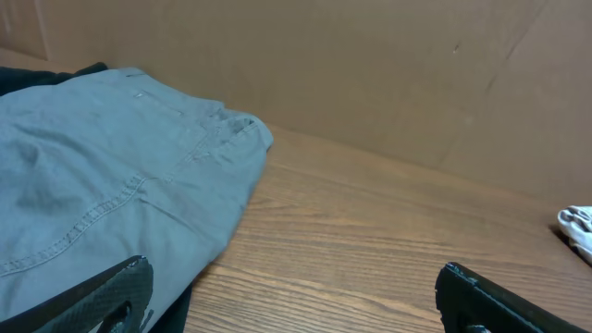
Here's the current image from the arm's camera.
[request] The grey shorts at pixel column 111, row 176 — depth?
[reply] 10.4 inches
[request] Do I correct left or right to get aligned with the grey shorts at pixel column 111, row 176?
[reply] left
